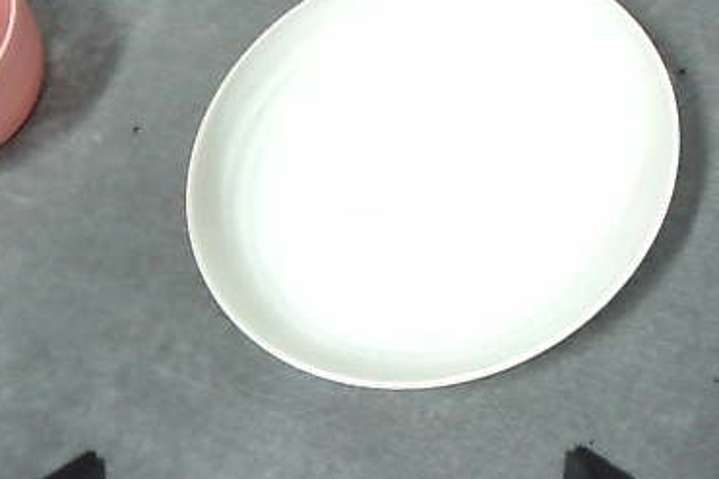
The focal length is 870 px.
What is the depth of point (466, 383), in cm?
33.8
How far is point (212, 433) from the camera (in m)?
0.360
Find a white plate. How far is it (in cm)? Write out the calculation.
Position in the image: (435, 163)
Edges: (190, 169), (675, 169)
Size in the image = 675 − 190 = 485 px
True size ≈ 20.0 cm
Distance from the camera = focal length × true size ÷ size in the image = 870 × 20.0 ÷ 485 = 35.9 cm
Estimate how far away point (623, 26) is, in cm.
35.0
